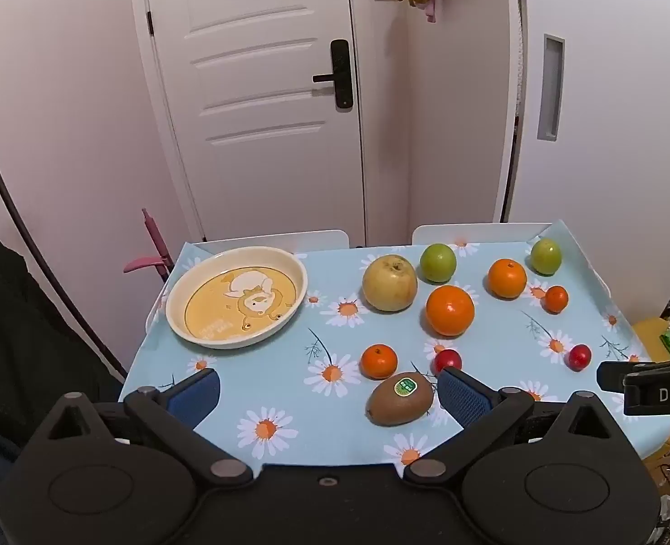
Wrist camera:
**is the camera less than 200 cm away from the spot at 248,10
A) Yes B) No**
A

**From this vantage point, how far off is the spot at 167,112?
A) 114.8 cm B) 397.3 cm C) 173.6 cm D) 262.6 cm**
A

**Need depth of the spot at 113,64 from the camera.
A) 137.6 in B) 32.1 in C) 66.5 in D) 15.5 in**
B

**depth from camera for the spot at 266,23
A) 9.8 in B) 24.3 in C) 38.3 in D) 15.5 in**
C

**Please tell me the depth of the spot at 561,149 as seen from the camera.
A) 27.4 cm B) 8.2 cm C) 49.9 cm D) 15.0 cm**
C

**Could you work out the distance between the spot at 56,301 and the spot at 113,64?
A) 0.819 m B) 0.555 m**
A

